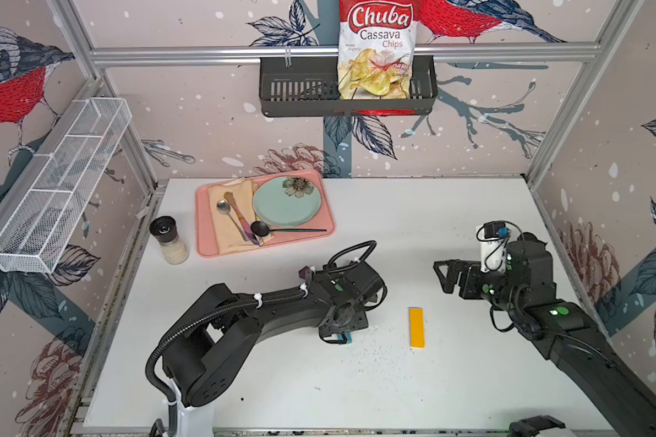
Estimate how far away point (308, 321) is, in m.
0.617
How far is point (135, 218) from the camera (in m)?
1.201
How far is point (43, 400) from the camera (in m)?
0.803
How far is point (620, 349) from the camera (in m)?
0.929
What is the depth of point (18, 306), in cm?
75.0
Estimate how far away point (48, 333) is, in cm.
83.1
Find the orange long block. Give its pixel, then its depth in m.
(417, 318), 0.942 m
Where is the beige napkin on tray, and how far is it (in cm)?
(231, 240), 107.7 cm
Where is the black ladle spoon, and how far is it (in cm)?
(257, 228), 108.5 cm
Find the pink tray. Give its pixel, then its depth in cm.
(323, 222), 112.1 cm
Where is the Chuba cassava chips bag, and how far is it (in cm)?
(377, 20), 83.9 cm
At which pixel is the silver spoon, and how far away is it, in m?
(223, 206), 1.143 m
